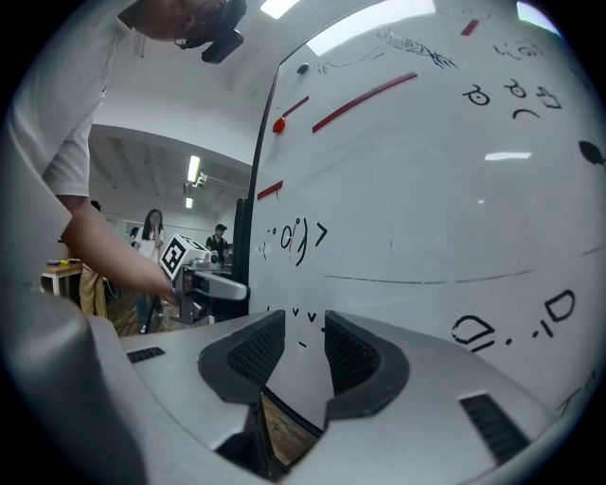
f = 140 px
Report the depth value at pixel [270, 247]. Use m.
0.178 m
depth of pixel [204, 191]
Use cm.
360.4 cm
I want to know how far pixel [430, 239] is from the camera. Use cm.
6.8 cm
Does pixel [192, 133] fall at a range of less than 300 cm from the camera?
Yep
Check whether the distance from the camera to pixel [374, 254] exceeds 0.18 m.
Nope
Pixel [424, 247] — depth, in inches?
2.8 in
